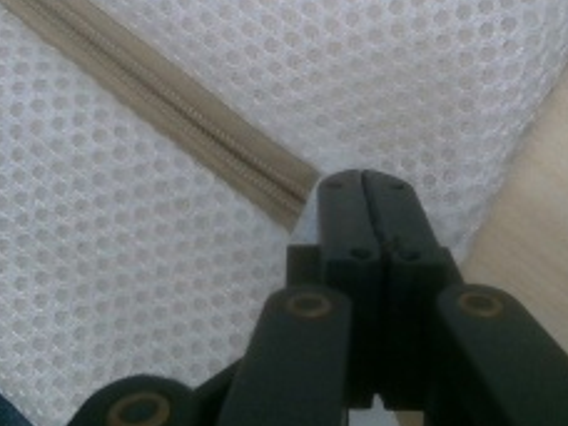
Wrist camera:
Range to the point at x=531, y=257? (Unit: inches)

~4.2 inches

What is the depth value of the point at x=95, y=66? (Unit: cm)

~10.5 centimeters

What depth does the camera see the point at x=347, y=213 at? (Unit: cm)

~7.9 centimeters

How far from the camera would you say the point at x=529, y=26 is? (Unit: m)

~0.096 meters

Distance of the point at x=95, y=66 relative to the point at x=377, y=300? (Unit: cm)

~7.2 centimeters

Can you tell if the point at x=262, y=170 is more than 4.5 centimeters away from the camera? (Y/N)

Y

